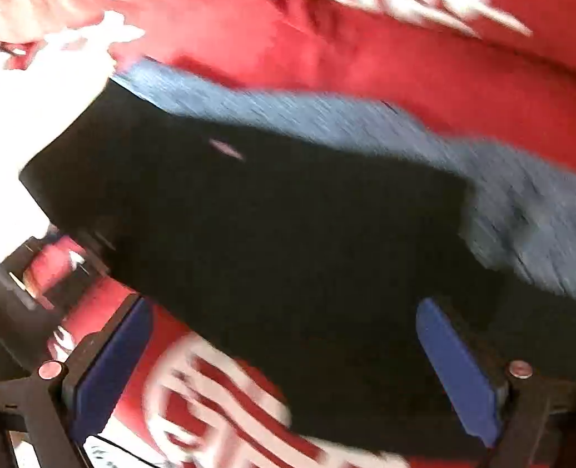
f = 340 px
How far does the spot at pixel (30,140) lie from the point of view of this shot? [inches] 14.4 in.
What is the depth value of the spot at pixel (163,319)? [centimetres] 26.6 cm.
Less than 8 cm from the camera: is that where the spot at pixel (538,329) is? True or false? False.
